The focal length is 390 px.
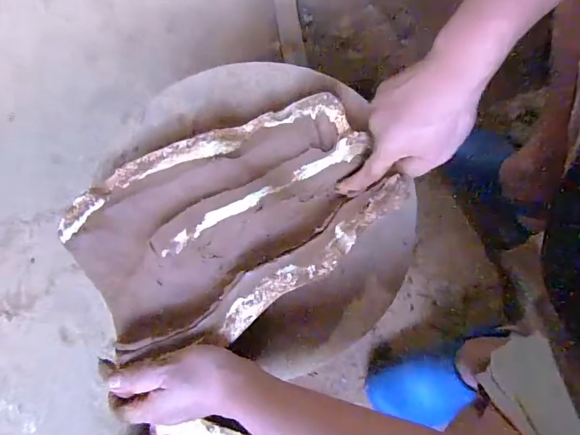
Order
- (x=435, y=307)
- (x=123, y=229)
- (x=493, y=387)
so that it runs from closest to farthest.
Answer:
(x=493, y=387) → (x=123, y=229) → (x=435, y=307)

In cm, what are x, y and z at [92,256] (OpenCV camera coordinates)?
(-21.3, 4.2, 42.4)

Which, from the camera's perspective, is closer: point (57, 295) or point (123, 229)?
point (123, 229)

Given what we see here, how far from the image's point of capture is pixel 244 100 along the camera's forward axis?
54.8 cm

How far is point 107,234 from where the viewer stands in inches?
16.80

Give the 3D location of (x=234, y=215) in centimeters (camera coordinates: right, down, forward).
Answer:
(-5.9, -0.2, 41.5)

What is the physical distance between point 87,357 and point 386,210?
63.6cm

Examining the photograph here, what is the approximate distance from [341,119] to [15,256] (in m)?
0.72

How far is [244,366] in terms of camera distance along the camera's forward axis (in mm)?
364

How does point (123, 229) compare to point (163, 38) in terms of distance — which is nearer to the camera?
point (123, 229)

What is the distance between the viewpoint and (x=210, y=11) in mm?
949

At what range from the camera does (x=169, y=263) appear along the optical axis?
0.41 metres

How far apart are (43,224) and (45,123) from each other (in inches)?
10.07

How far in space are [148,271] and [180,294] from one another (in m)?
0.04

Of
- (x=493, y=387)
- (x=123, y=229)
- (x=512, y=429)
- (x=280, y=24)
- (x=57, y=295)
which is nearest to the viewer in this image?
(x=512, y=429)

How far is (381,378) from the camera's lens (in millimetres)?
652

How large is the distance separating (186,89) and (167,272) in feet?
0.88

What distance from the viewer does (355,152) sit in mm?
447

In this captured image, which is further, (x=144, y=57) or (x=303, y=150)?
(x=144, y=57)

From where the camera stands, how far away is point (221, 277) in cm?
43.1

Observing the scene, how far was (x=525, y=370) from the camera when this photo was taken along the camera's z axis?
0.36m

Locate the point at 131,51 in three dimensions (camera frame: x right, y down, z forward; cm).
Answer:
(-38.7, -40.6, 95.7)

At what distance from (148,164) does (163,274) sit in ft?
0.41
